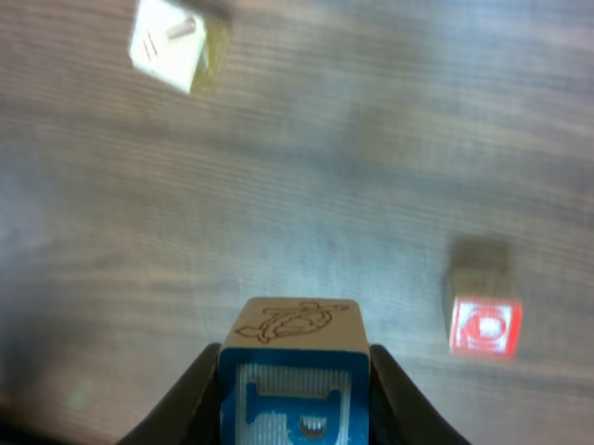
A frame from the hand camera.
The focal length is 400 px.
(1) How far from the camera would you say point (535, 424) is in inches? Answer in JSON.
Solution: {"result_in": 9.5}
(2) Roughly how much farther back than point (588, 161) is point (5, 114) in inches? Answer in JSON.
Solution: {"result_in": 2.4}
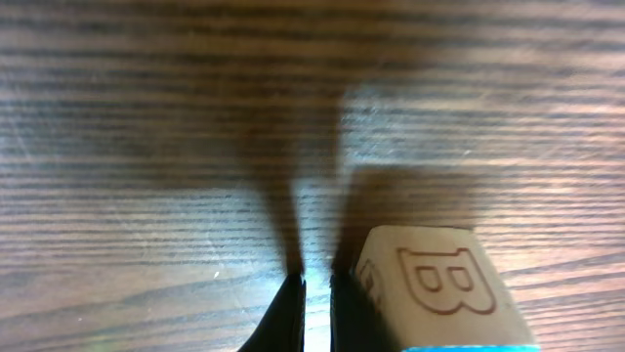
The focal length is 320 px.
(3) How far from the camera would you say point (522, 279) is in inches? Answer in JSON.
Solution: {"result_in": 4.0}
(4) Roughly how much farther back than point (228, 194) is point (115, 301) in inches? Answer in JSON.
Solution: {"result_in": 1.0}
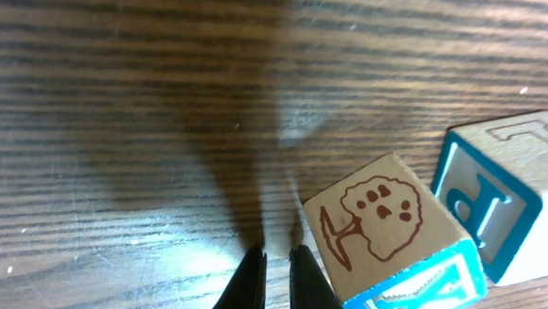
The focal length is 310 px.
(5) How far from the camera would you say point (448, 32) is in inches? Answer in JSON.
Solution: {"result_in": 2.6}
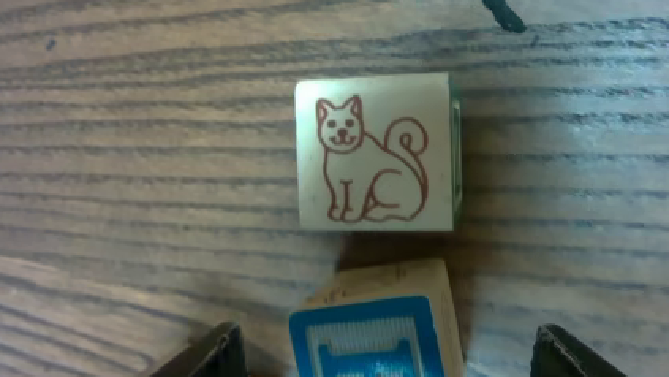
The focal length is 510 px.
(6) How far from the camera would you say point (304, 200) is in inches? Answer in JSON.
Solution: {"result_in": 4.1}
